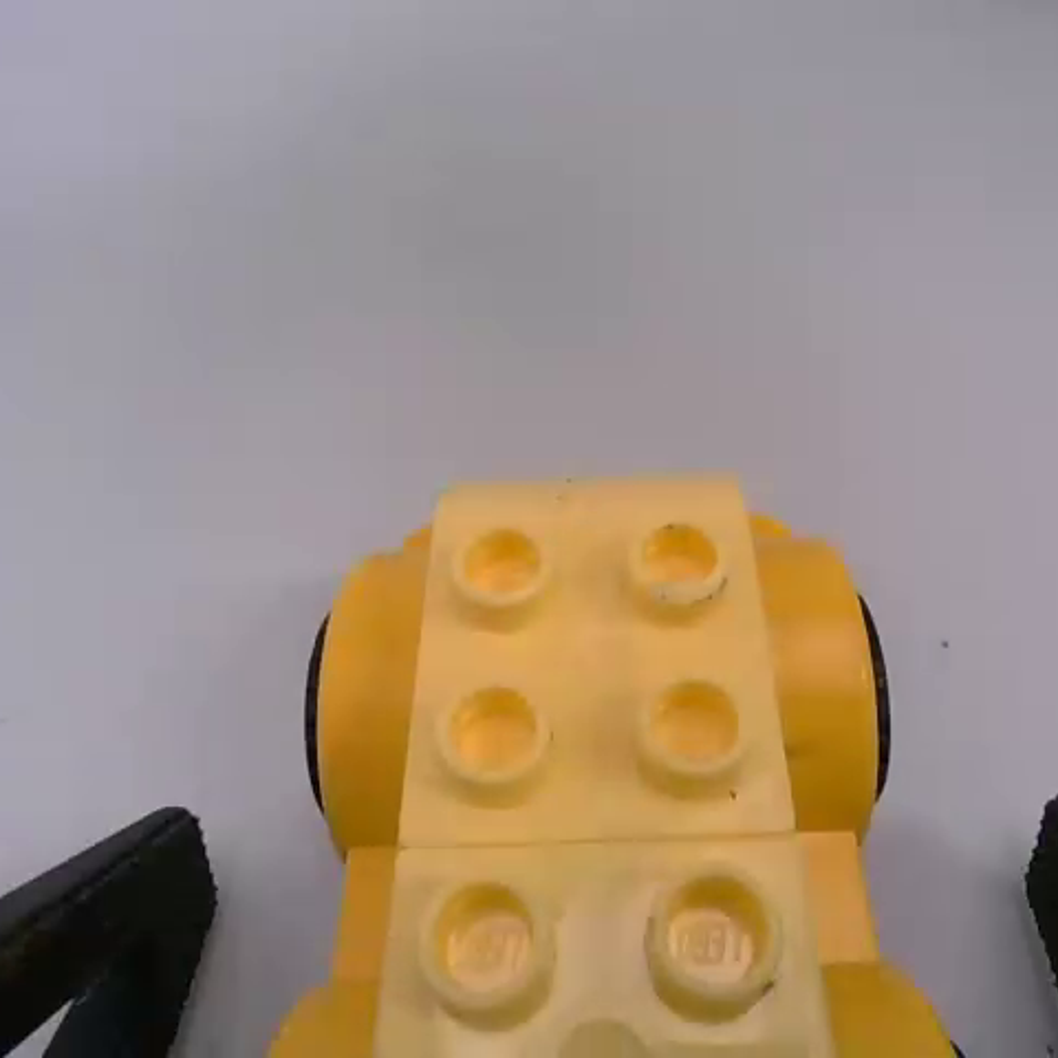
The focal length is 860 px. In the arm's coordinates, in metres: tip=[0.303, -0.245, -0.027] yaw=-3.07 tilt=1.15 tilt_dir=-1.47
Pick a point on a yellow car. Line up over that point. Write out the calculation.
Yellow car: at (598, 660)
Where the gripper would land: (620, 849)
Gap right in the image ~ -0.001 m
Gap up in the image ~ 0.006 m
Image right, in the arm's axes = (cos(yaw), sin(yaw)) = (cos(-3.07), sin(-3.07)) = (-0.997, -0.072)
Image up, in the arm's axes = (-sin(yaw), cos(yaw)) = (0.072, -0.997)
Move = gap right * image right + gap up * image up = -0.001 * (-0.997, -0.072) + 0.006 * (0.072, -0.997) = (0.001, -0.006) m
Goal = tip + move = (0.303, -0.245) + (0.001, -0.006) = (0.304, -0.251) m
Distance to move = sqrt(0.001**2 + (-0.006)**2) = 0.006 m
Already lined up (within 0.02 m)? 0.006 < 0.02, so yes
